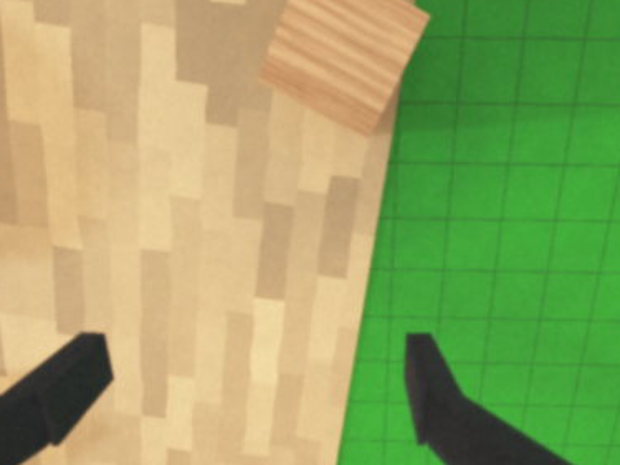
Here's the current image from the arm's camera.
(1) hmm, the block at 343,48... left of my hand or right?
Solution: right
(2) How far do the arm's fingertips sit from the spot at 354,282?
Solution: 99 millimetres
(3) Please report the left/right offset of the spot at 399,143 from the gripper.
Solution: 45 millimetres to the right
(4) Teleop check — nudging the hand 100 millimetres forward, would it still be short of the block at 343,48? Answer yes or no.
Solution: no
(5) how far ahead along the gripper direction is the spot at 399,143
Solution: 98 millimetres
